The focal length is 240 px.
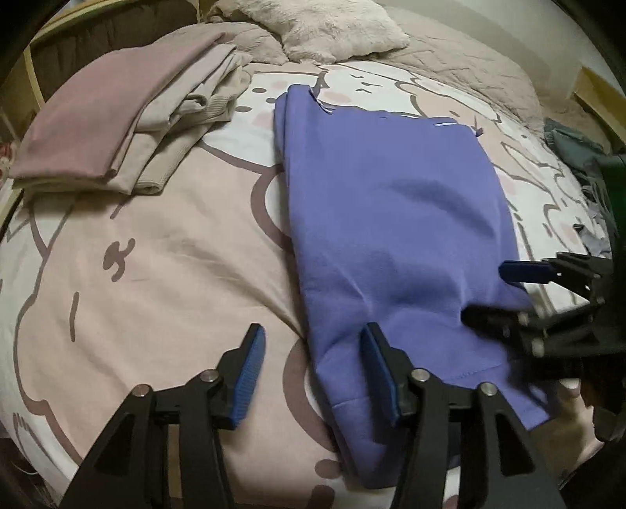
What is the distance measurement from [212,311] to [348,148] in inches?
6.66

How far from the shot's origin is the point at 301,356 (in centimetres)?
11.9

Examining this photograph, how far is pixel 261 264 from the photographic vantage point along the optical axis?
144 mm

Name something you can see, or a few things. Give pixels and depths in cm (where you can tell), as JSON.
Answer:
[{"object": "fluffy pillow", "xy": [333, 31]}, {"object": "purple garment", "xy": [391, 219], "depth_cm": 15.0}]

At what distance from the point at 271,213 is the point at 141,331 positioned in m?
0.118

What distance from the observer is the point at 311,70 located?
36.8 cm

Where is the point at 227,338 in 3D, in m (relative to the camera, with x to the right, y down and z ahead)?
(-0.044, 0.037, 0.118)

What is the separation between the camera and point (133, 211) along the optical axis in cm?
14.9

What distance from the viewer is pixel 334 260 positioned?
11.7cm

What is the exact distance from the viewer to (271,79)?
327 millimetres

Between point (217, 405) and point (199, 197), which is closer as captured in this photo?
point (217, 405)

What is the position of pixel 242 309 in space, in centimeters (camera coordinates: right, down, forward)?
(-3.7, 2.3, 12.7)

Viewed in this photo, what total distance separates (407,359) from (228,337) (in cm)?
8.8

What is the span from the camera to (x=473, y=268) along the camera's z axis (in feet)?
0.474

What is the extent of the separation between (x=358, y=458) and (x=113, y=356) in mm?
140

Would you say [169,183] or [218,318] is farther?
[169,183]

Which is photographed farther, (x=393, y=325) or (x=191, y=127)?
(x=191, y=127)

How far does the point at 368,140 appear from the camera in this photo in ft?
0.683
